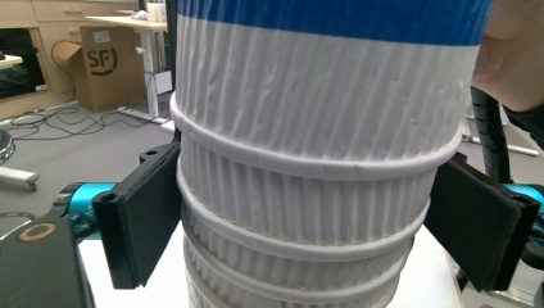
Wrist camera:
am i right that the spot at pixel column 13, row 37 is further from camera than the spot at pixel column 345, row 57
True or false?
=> True.
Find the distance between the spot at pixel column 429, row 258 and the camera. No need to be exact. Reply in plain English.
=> Its depth is about 0.42 m.
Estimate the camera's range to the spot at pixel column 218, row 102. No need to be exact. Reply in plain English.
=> The spot at pixel column 218, row 102 sits about 0.05 m away.
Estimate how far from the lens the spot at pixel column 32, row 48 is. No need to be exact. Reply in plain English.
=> Roughly 2.09 m from the viewpoint.
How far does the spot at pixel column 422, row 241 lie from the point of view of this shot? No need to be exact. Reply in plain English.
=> Maybe 0.46 m.
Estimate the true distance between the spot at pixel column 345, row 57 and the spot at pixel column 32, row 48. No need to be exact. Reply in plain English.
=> Around 2.85 m.
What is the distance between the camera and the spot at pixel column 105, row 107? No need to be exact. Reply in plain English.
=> 2.33 m, roughly.
